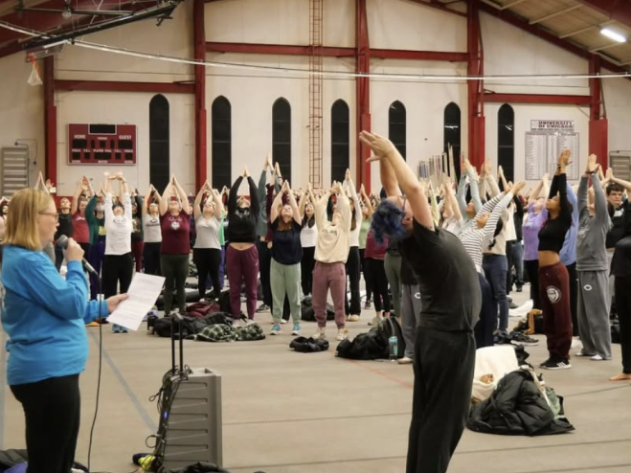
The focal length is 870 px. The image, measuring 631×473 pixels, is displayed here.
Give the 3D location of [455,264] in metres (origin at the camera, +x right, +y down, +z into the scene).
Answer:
(0.72, 0.14, 4.50)

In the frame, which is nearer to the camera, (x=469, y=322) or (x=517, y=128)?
(x=469, y=322)

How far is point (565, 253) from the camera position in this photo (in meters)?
10.0

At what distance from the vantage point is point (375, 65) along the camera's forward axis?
87.9 feet

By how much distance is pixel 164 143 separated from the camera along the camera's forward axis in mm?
25609

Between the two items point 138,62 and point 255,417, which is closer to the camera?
point 255,417

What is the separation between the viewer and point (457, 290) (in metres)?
4.50

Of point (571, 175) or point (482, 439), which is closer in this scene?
point (482, 439)

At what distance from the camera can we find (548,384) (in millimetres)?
7982

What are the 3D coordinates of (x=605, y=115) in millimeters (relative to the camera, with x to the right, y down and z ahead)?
(9292, -3883, 28220)

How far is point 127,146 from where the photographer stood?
82.5ft

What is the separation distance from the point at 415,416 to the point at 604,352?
525 centimetres

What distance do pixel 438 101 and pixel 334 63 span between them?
3.51 m

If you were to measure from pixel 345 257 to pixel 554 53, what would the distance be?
65.6 ft

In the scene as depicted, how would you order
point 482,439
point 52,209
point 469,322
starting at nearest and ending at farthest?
point 52,209, point 469,322, point 482,439

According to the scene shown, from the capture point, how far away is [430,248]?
4445 millimetres

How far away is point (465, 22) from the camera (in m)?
27.5

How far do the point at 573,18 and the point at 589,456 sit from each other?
22566mm

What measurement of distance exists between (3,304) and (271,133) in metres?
22.9

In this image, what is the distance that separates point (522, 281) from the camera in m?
16.3

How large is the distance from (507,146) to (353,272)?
16820 millimetres

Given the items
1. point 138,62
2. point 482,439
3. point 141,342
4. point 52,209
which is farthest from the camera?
point 138,62

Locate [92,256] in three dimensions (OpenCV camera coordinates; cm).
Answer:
(-342, 30, 1328)
